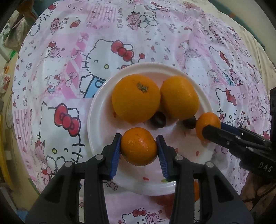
Prompt: Tell me the distance from the camera to the small orange @ (139, 146). In inches, please. Tell me briefly.
Response: Roughly 4 inches from the viewpoint.

Prompt: In this image, is the small orange @ (139, 146) narrower than 0.9 inches?
Response: No.

Prompt: Tell me the distance from the camera to the white plate @ (100, 124). In inches, please. Tell me briefly.
Response: The white plate @ (100, 124) sits about 5 inches away.

